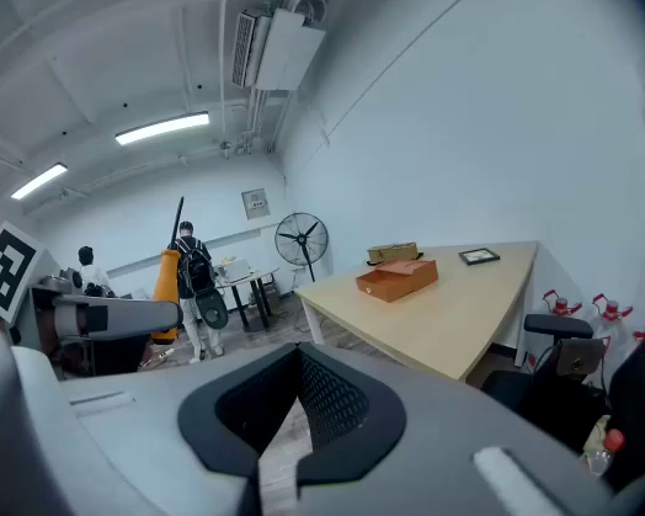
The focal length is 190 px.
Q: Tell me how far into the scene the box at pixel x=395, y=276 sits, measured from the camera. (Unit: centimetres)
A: approx. 76.4 cm
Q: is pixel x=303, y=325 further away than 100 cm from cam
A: yes
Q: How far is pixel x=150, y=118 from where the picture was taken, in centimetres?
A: approx. 149.2 cm
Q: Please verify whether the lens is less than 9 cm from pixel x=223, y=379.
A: yes
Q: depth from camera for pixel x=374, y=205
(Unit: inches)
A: approx. 66.0 in
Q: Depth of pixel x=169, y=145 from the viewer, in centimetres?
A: approx. 218.7 cm
